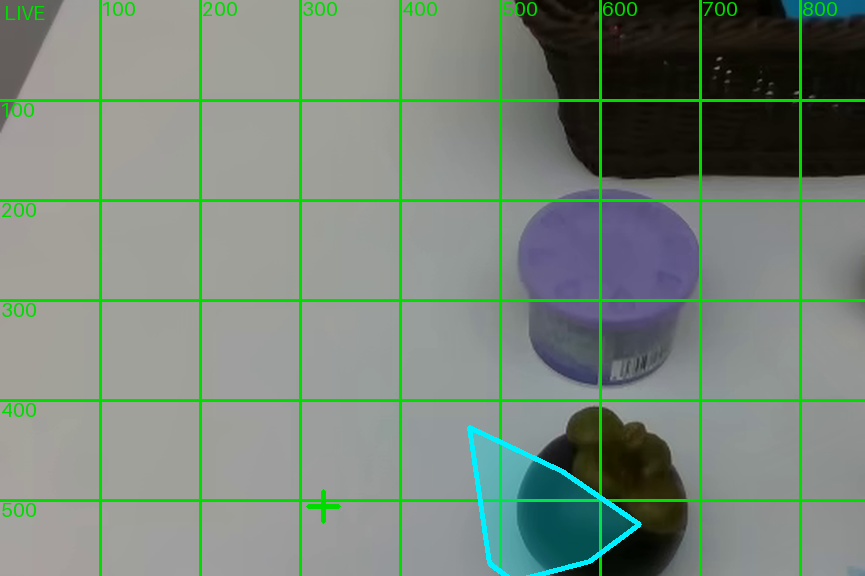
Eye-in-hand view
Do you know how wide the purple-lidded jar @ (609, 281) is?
I'd say 8.2cm.
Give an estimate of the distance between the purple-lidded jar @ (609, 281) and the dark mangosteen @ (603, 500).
About 11.0cm.
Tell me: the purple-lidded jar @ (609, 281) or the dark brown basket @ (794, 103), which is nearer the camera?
Closer: the purple-lidded jar
